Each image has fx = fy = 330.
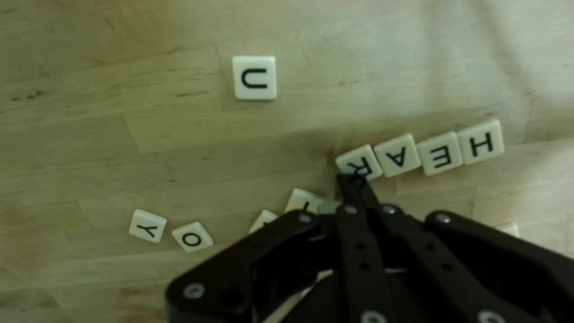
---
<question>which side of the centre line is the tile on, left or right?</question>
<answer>Right</answer>
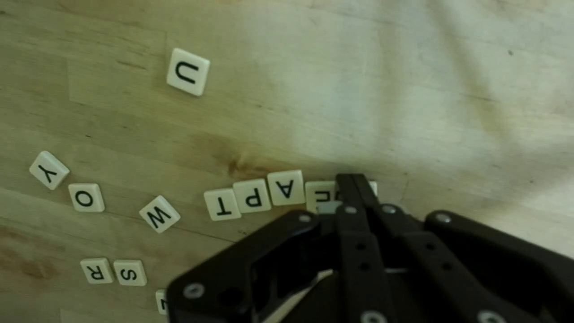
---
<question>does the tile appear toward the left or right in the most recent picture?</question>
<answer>Left</answer>
